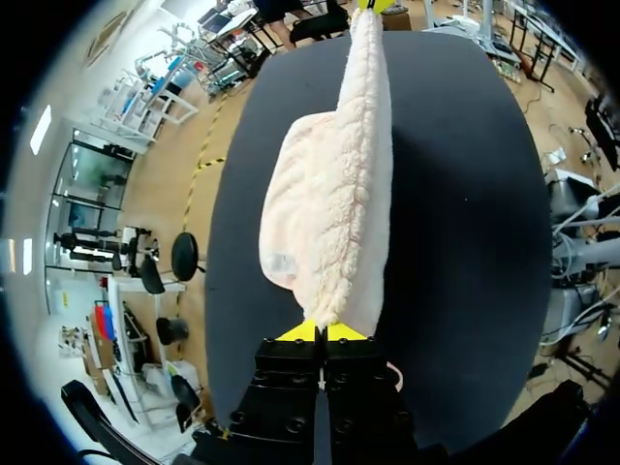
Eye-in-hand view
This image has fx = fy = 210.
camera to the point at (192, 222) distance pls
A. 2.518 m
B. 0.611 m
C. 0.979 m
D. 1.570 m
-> D
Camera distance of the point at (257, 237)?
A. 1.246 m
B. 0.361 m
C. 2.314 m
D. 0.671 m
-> B
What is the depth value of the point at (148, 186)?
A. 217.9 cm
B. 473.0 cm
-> A
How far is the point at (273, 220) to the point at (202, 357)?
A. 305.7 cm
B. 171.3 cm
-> B
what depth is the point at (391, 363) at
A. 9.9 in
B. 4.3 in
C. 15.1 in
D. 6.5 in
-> A
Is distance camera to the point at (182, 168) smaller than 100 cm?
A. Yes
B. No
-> B
